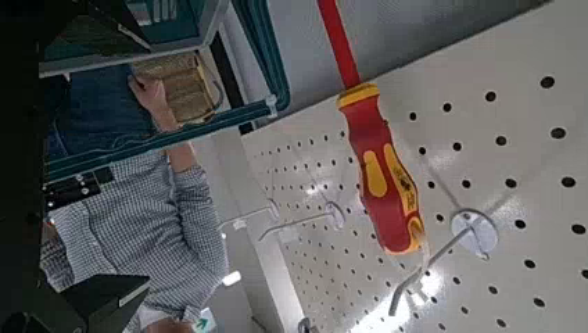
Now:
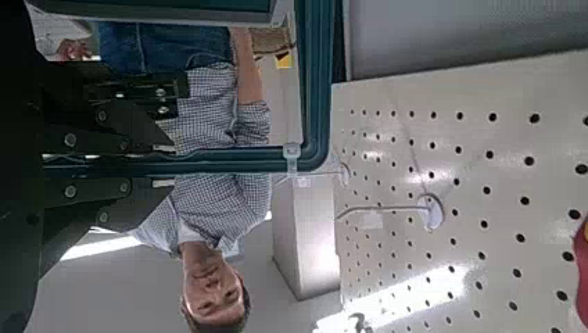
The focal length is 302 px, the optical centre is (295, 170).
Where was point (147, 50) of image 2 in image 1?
[70, 145]
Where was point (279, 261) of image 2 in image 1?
[261, 320]
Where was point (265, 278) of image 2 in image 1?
out of view
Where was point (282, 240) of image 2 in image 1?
[257, 297]
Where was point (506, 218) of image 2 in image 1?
hidden
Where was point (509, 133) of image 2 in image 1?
hidden
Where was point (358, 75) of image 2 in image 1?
[261, 124]
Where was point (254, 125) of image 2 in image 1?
[194, 189]
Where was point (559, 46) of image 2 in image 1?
[362, 79]
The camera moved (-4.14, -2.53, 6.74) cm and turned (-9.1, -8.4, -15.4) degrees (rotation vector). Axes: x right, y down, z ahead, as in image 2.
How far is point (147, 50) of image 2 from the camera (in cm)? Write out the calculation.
Same point in image 1: (70, 145)
Lens distortion: small
Without the rotation = (70, 145) rotated by (9.1, 8.4, 15.4) degrees = (145, 50)
Shift in x = 145 - 147 = -2 px, too small to triangulate
Estimated depth: about 71.4 cm
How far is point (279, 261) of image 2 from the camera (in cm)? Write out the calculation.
Same point in image 1: (261, 320)
Lens distortion: small
Without the rotation = (261, 320) rotated by (9.1, 8.4, 15.4) degrees = (276, 256)
Shift in y = 256 - 261 = -5 px, too small to triangulate
Estimated depth: about 295.3 cm
